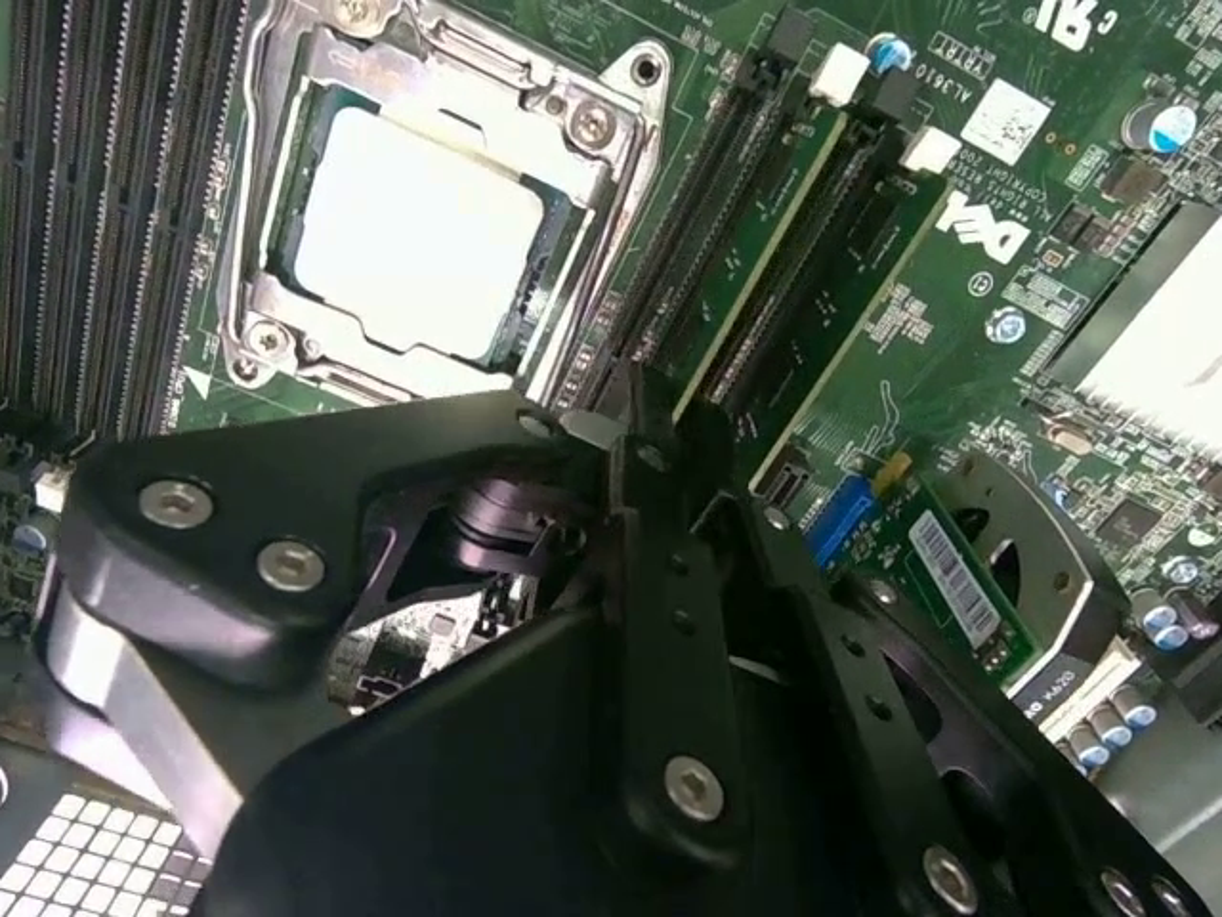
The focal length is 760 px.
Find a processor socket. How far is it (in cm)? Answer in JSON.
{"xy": [430, 234], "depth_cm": 15.1}
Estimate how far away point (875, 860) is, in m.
0.066
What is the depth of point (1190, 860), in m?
0.198
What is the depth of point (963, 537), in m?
0.143
